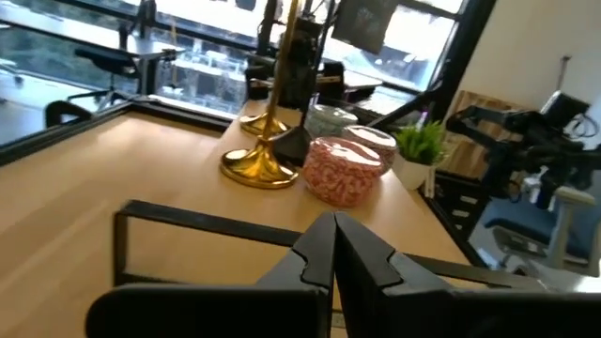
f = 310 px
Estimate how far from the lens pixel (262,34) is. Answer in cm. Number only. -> 123.9
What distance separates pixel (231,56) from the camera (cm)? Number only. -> 345.2
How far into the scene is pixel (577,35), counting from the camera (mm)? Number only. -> 2785
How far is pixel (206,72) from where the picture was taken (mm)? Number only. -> 3479
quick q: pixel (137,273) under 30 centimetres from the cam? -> Yes
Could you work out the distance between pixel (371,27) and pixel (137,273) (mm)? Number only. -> 1408
